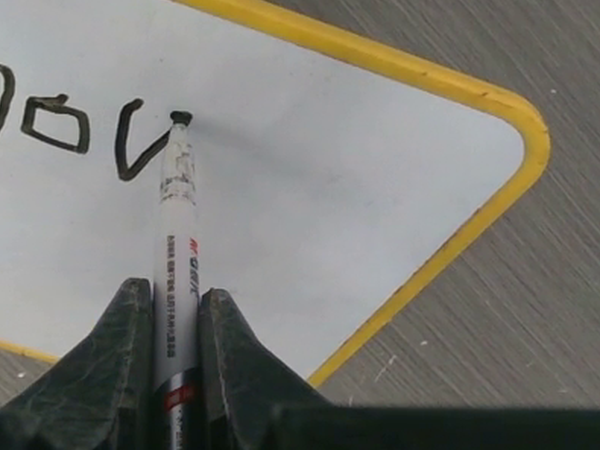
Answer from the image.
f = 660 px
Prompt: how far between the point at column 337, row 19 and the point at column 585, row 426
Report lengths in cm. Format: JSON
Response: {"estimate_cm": 33.3}

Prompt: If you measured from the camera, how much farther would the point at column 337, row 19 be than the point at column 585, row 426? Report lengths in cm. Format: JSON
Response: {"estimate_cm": 31.2}

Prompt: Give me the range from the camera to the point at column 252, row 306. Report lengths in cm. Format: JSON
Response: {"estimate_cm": 24.4}

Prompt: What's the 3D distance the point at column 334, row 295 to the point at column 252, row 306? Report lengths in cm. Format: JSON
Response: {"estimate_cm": 3.1}

